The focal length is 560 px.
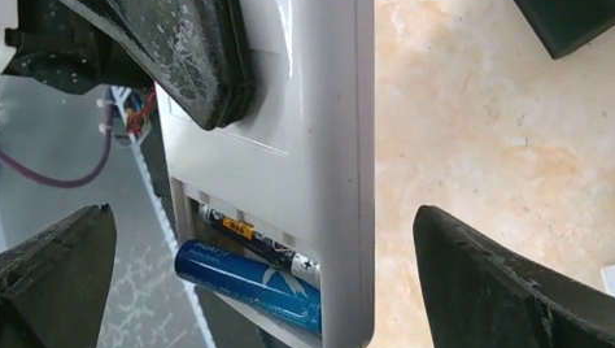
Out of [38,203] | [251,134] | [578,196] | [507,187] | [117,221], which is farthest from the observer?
[38,203]

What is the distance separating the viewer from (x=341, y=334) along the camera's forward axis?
4.42 inches

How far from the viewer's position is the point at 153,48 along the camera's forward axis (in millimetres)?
101

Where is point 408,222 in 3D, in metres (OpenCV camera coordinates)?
(0.061, 0.029, 0.351)

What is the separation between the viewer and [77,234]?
0.12 meters

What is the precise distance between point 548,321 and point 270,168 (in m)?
0.05

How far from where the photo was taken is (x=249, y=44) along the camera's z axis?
0.308ft

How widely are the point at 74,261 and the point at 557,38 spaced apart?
0.824 ft

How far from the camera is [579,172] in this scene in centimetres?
28.6

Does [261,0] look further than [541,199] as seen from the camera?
No

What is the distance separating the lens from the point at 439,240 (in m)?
0.13

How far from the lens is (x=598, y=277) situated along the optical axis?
28.0cm

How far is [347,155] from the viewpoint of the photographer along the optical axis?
96 mm

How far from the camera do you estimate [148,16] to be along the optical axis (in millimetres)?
98

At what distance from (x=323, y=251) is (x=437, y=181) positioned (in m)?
0.25

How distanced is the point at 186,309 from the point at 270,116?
423mm

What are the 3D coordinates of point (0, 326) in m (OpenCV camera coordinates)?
(-0.048, 0.024, 0.085)

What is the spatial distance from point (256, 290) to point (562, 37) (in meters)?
0.22

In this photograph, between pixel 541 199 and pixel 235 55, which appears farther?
pixel 541 199

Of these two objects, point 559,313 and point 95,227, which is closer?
point 559,313

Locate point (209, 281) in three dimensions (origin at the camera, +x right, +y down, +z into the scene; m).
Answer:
(-0.023, 0.025, 0.133)

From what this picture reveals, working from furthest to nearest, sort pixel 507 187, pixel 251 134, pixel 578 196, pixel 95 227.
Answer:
pixel 507 187 → pixel 578 196 → pixel 95 227 → pixel 251 134

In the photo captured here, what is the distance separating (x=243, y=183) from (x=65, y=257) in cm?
3.9
